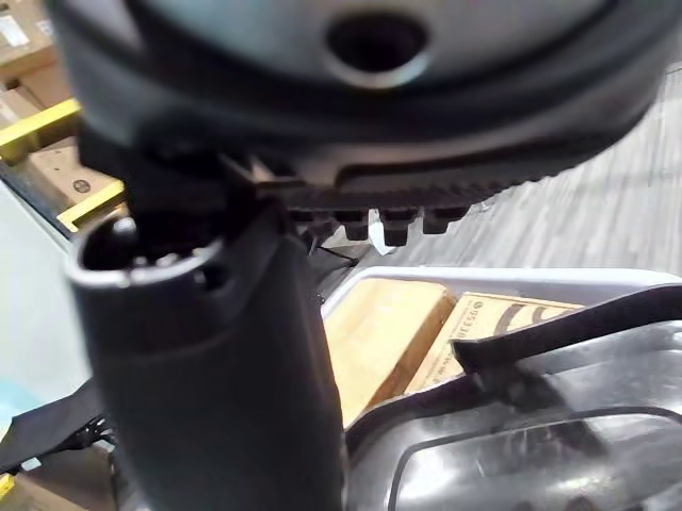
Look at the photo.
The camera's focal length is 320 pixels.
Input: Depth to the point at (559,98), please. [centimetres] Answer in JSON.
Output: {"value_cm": 5.0}
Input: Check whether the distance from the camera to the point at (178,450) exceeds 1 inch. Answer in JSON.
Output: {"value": true}
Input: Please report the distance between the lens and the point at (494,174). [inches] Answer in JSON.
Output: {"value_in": 2.4}
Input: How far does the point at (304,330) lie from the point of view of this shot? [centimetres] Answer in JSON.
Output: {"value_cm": 7.3}
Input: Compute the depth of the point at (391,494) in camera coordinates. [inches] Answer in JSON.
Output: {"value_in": 8.5}
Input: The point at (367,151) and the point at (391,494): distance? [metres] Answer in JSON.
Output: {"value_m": 0.239}
